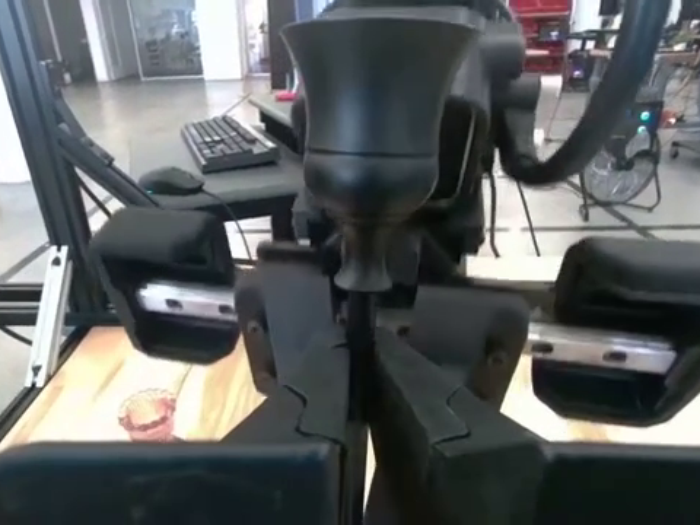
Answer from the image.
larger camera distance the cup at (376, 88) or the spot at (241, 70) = The spot at (241, 70).
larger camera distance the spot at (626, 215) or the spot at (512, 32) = The spot at (626, 215).
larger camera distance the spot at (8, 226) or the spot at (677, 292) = The spot at (8, 226).
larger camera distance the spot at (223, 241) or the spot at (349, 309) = The spot at (223, 241).
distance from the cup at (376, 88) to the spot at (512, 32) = 2.2 inches.
